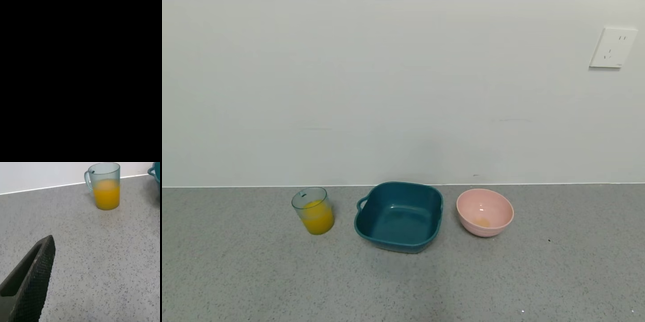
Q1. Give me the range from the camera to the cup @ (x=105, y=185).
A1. 43.4 cm

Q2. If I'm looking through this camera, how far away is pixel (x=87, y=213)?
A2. 49.4 cm

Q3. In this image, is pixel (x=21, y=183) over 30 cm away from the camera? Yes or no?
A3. yes

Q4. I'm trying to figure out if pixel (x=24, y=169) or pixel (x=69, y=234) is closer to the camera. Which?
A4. pixel (x=69, y=234)

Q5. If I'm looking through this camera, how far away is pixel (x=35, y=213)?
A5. 55.2 cm

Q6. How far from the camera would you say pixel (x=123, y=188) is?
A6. 56.7 cm

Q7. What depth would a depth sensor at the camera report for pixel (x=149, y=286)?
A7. 28.3 cm

